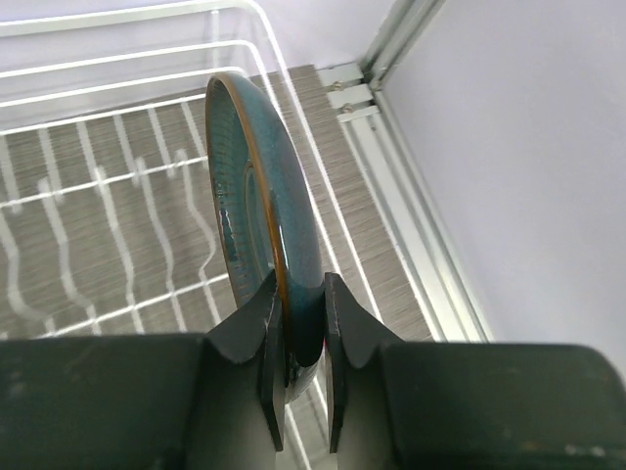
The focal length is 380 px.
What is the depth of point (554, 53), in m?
0.287
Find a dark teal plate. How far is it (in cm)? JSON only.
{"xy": [248, 191], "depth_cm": 19.1}
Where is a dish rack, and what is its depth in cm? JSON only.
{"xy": [110, 242], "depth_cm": 33.3}
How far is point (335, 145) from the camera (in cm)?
41.3
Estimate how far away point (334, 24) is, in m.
0.383
